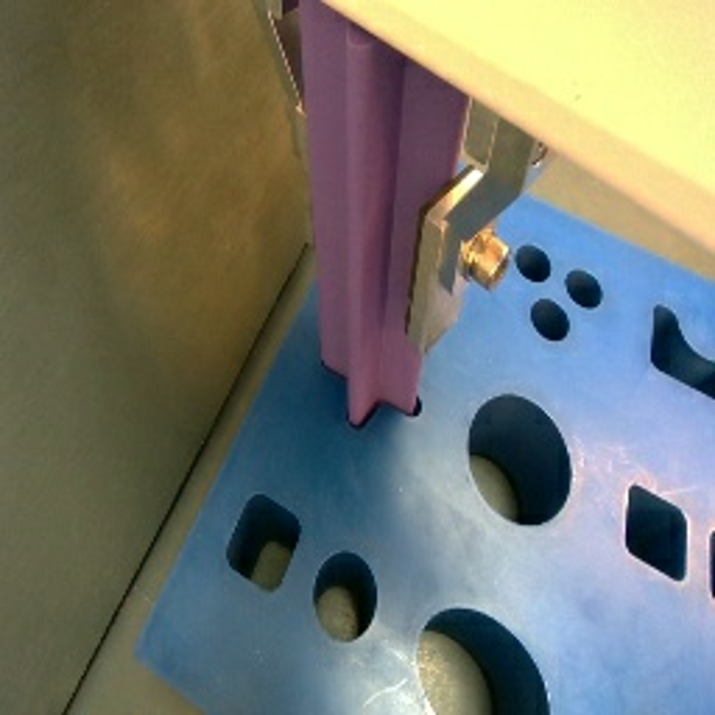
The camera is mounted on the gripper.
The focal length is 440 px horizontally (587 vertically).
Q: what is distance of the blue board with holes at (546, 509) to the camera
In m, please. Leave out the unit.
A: 0.184
